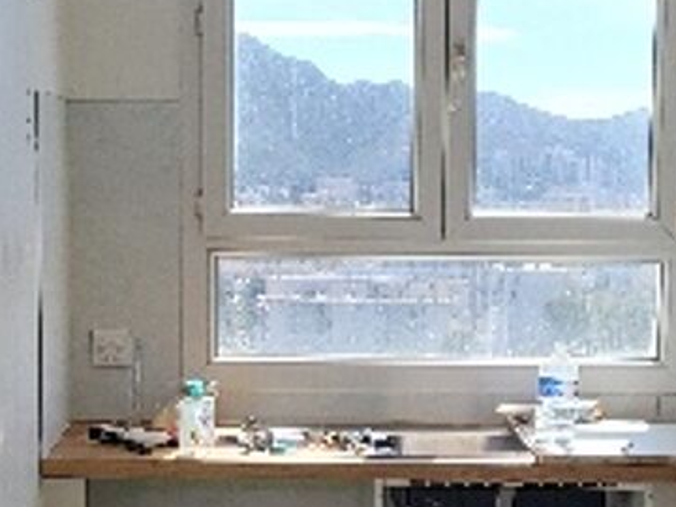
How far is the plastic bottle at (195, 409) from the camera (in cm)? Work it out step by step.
Endpoints: (196, 376), (196, 451)
True size ~ 16.4 cm
Size in the image = 451 - 376 = 75 px
Focal length ~ 1880 px
Distance = focal length * true size / size in the image = 1880 * 16.4 / 75 = 411.1 cm
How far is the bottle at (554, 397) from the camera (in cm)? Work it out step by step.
Endpoints: (561, 359), (556, 446)
True size ~ 20.0 cm
Size in the image = sqrt((561 - 556)**2 + (446 - 359)**2) = 87 px
Distance = focal length * true size / size in the image = 1880 * 20.0 / 87 = 432.2 cm
